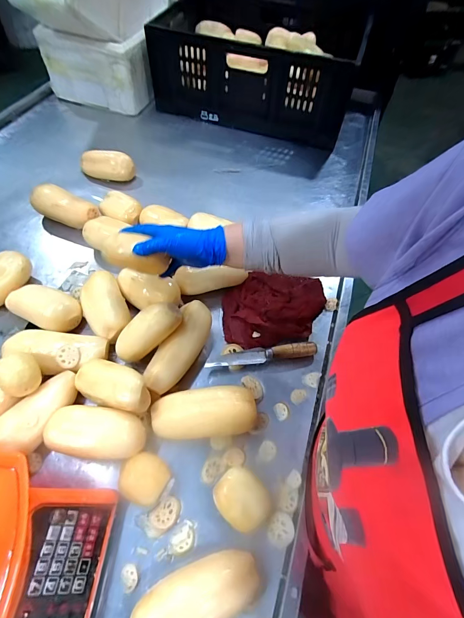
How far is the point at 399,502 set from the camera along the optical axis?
0.201 m

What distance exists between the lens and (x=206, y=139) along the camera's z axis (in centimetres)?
96.7

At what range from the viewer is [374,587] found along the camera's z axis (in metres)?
0.204

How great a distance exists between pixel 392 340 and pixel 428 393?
0.146ft

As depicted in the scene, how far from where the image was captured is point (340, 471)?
249mm

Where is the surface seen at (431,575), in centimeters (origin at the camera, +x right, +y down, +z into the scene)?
(11.0, 14.7, 17.4)

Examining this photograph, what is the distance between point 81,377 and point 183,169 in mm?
650

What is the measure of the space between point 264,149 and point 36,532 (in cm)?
101.9

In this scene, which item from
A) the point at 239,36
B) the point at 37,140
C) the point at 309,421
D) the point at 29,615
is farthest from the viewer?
the point at 239,36

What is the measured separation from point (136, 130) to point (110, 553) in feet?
3.394

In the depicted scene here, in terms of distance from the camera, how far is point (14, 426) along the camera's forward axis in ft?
1.496

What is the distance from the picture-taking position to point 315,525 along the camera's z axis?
428mm

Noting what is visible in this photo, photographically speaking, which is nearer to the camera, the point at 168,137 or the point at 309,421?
the point at 309,421

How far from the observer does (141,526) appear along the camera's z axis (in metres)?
0.441

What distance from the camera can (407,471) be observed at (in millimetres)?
201

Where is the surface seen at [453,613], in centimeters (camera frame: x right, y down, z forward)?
(11.2, 15.5, 16.0)

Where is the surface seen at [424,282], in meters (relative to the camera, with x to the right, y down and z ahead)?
(0.139, -0.019, 0.228)

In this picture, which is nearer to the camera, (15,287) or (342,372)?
(342,372)

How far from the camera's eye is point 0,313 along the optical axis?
2.016ft

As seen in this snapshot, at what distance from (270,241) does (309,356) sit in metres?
0.244

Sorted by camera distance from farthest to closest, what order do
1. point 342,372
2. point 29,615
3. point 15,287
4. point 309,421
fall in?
point 15,287, point 309,421, point 29,615, point 342,372

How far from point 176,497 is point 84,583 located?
13.9 cm

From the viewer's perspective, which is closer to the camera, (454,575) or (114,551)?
(454,575)
